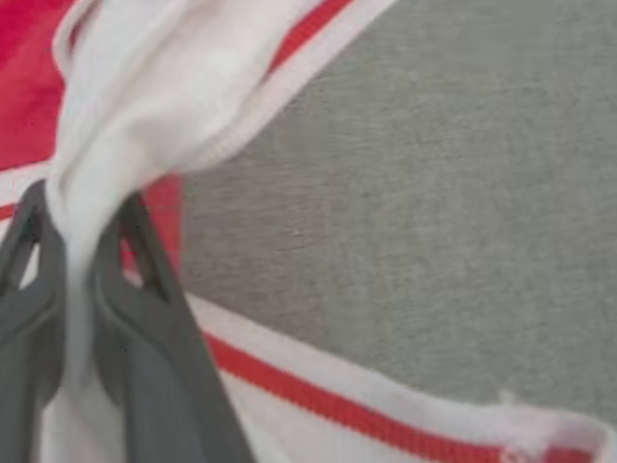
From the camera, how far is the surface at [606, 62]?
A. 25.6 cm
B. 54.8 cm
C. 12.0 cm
A

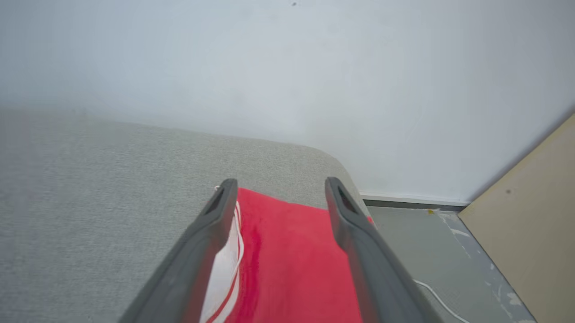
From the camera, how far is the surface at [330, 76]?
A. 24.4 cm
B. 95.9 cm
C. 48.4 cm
C

